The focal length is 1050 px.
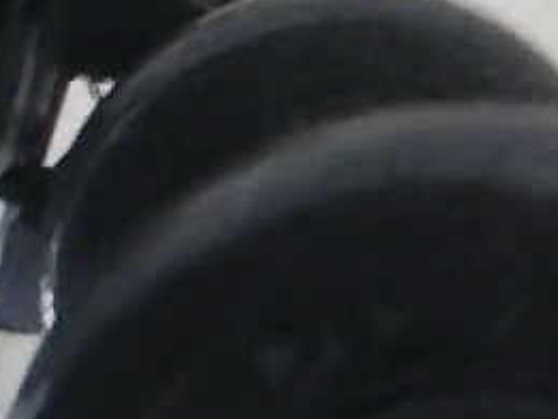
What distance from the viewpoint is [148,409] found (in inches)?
3.86

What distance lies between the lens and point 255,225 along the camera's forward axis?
0.09 meters

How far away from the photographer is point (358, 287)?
92mm

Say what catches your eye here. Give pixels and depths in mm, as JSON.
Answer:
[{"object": "black plate", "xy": [409, 270], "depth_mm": 92}]

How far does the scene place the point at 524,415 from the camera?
0.10m

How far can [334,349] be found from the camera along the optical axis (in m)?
0.10

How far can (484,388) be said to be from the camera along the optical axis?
3.78 inches

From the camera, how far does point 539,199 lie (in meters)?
0.09

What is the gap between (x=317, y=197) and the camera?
9.0cm
